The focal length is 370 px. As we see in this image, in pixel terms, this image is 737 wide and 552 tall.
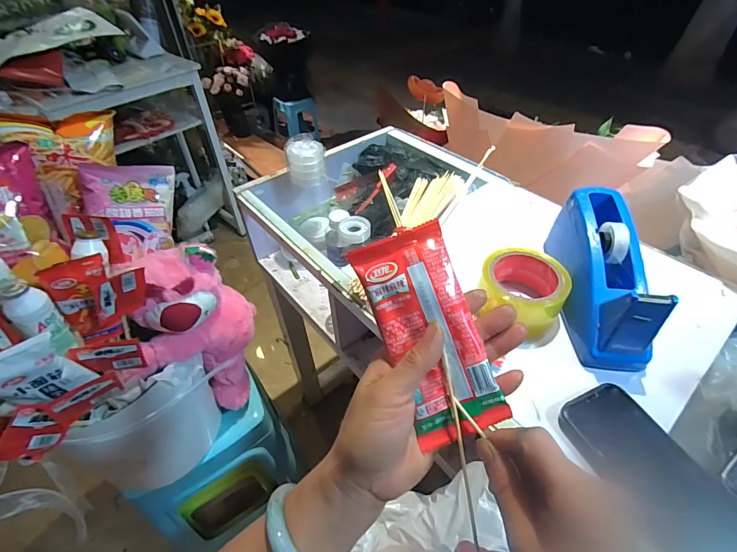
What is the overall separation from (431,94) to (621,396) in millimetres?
1240

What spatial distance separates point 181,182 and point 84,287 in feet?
5.07

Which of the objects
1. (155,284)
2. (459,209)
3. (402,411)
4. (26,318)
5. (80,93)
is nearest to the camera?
(402,411)

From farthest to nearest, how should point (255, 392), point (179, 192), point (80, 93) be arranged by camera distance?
point (179, 192), point (80, 93), point (255, 392)

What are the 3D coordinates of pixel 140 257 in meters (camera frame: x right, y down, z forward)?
(-0.332, -0.027, 0.545)

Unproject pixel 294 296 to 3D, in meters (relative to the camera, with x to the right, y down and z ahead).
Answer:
(-0.142, 0.039, 0.722)

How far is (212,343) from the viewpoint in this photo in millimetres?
577

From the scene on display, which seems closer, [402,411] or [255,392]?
[402,411]

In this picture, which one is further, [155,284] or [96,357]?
[155,284]

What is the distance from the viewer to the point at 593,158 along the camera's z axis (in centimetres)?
80.2

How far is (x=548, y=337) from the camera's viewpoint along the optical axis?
46.0 centimetres

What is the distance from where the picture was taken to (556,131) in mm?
781

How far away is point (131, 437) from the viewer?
0.58 m

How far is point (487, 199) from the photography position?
2.144 ft

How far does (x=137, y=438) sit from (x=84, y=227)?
0.33m

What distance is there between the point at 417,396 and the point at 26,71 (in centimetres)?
152.3

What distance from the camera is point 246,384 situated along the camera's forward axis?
0.72m

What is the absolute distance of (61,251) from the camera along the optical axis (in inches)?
18.36

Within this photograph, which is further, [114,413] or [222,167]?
[222,167]

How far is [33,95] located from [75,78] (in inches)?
5.64

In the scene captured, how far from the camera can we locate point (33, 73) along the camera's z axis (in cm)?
112.1

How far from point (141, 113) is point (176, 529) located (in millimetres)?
1420

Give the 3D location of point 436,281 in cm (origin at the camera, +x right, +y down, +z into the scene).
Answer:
(4.3, 0.4, 23.8)
